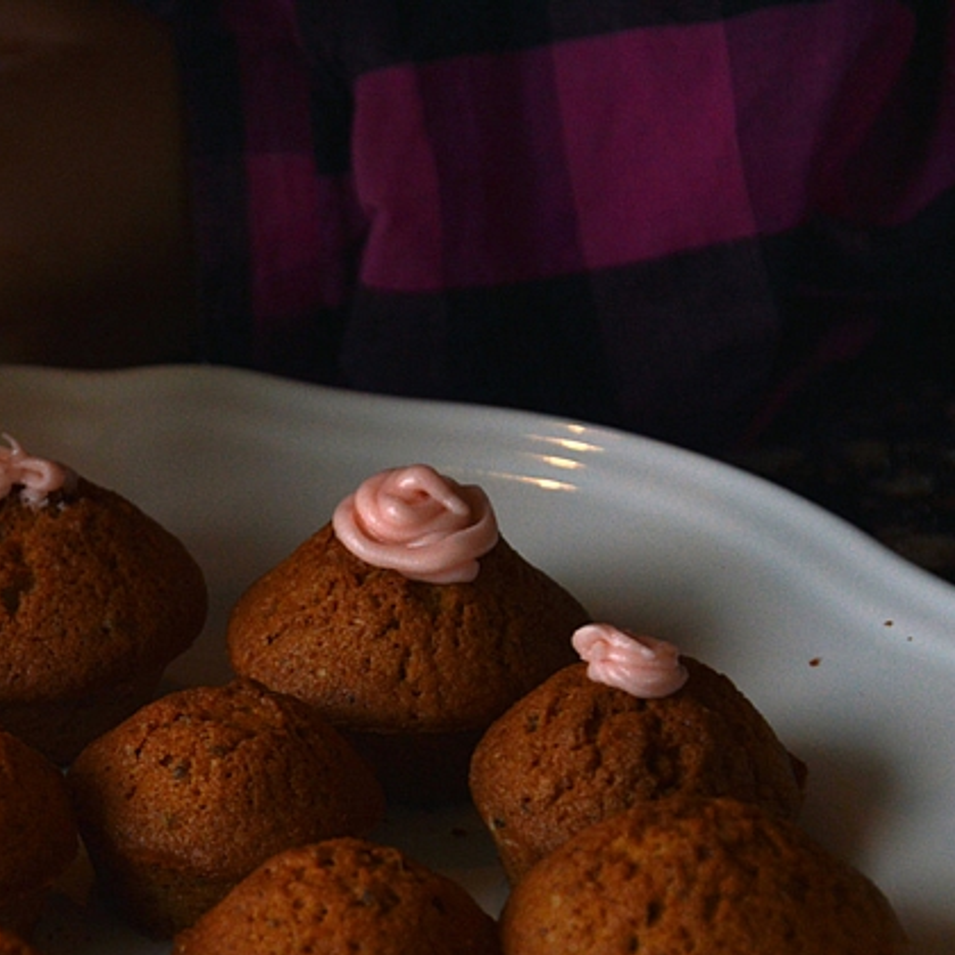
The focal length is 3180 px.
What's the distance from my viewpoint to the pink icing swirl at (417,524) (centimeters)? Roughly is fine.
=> 47
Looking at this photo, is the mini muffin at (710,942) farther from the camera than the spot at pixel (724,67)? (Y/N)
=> N
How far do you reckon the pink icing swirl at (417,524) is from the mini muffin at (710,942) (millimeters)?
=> 96
